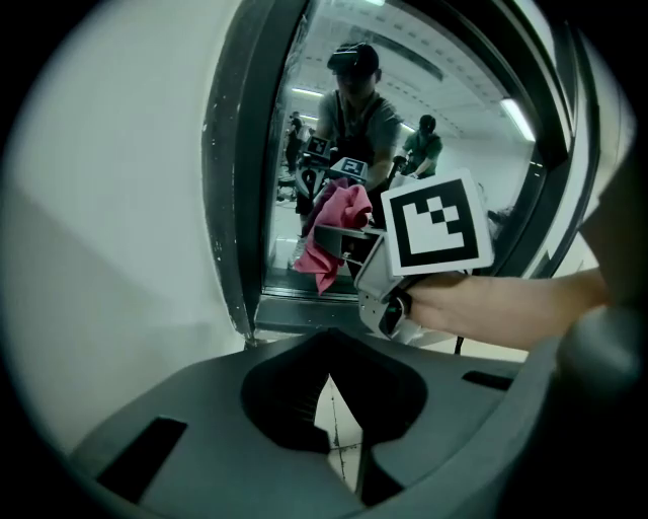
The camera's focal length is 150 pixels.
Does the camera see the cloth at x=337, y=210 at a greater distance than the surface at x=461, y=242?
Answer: yes
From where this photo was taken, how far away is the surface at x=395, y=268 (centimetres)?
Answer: 10.2 cm
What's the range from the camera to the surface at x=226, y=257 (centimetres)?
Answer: 16.5 cm
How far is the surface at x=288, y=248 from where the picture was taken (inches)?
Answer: 31.0 in
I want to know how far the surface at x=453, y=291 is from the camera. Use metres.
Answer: 0.098 m
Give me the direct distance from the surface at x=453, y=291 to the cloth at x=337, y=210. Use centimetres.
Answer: 15.0 cm
